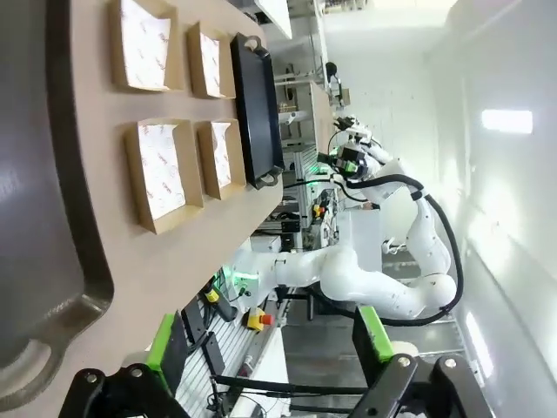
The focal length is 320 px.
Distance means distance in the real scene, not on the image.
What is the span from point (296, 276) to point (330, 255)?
0.405 feet

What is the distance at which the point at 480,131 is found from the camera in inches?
116.72

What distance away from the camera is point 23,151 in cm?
21.2

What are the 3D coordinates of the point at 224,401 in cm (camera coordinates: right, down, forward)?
(-15.0, 53.6, 77.4)

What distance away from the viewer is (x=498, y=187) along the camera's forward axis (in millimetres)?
2725

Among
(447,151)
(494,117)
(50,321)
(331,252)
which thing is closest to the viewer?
(50,321)

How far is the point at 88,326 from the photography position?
0.255 metres

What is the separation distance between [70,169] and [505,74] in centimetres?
334.3

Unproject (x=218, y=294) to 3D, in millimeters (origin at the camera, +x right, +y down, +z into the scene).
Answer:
(-160, 221, 822)

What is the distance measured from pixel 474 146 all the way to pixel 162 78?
3.759m

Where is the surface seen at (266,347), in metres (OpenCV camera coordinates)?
(-0.044, 0.523, 1.154)

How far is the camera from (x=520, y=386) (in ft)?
6.526

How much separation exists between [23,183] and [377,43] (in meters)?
4.457

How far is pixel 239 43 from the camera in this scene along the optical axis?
68.5 cm

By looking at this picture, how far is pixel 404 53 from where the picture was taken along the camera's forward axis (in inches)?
145.42

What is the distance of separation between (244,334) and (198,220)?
27.05 inches

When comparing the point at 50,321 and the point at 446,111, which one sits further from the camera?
the point at 446,111

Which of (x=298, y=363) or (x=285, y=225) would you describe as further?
(x=298, y=363)

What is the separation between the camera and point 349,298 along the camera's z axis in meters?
0.867

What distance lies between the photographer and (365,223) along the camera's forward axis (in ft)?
9.010

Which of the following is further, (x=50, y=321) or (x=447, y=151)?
(x=447, y=151)

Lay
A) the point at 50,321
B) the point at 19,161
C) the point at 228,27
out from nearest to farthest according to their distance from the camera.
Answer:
the point at 19,161
the point at 50,321
the point at 228,27

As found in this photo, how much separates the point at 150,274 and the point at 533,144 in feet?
9.594
